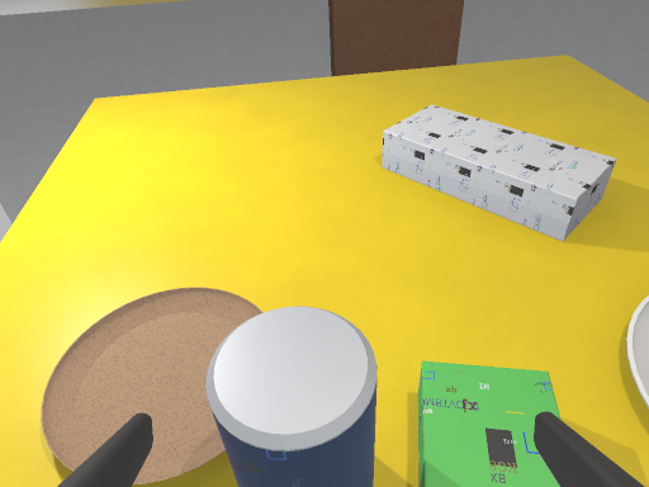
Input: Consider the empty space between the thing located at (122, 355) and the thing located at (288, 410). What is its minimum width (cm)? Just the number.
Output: 0.6
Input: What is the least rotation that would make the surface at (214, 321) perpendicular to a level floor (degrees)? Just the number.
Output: 89
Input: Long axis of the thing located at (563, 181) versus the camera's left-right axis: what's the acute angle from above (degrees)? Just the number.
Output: 44
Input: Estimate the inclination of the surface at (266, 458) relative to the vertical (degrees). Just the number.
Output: 0
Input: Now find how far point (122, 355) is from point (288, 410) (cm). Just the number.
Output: 21.0
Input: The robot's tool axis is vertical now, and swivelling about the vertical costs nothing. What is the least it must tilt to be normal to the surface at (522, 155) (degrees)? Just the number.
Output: 0
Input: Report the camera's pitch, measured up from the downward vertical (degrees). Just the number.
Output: 51
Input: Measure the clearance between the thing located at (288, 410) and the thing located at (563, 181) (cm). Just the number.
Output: 26.7
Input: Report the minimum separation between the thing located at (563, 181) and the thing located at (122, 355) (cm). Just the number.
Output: 24.3
